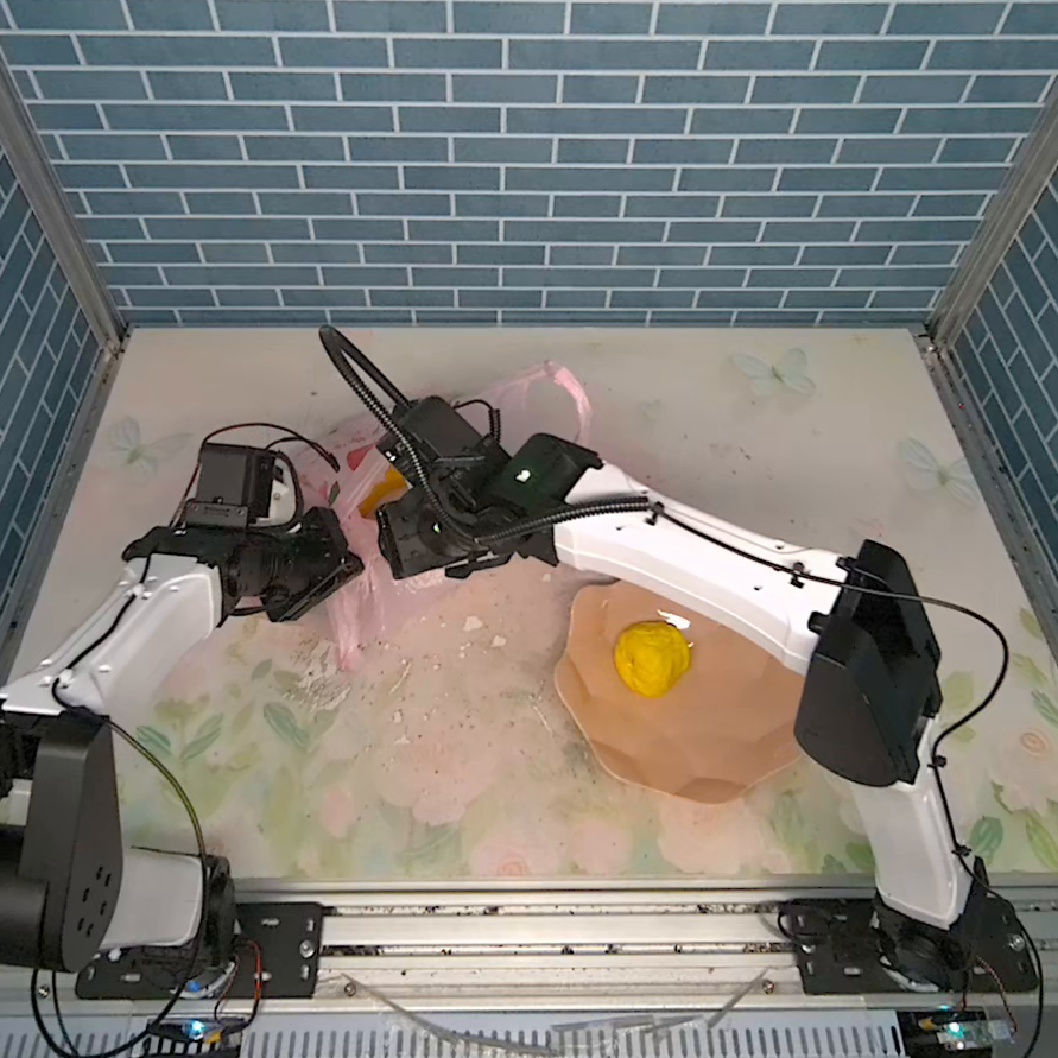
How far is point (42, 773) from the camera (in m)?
0.428
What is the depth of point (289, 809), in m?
0.830
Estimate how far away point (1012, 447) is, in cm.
113.3
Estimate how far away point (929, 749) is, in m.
0.559
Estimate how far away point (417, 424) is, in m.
0.631
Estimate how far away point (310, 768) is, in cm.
85.3
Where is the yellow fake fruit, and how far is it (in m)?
(656, 656), 0.864 m
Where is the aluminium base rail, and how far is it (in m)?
(601, 954), 0.766 m
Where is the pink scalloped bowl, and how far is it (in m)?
(616, 720), 0.881 m
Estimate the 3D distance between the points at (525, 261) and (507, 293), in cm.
6.1
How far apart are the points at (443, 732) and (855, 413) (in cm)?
68.2
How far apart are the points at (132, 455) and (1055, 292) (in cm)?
114.4
